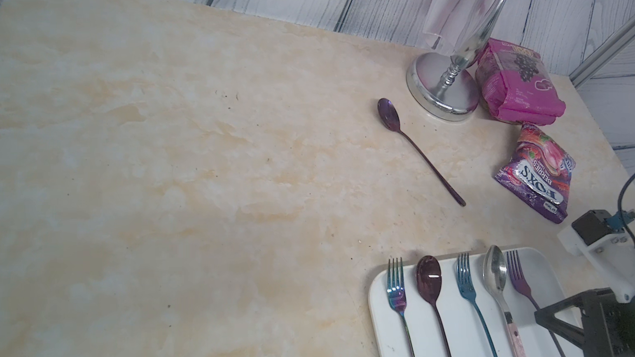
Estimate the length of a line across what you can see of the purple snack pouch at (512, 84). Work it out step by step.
Physical size ≈ 13.4 cm
Edges: (484, 99), (545, 68)
Size in the image = √((545 − 484)² + (99 − 68)²) = 68 px
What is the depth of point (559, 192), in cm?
47.1
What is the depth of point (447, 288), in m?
0.351
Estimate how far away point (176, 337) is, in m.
0.248
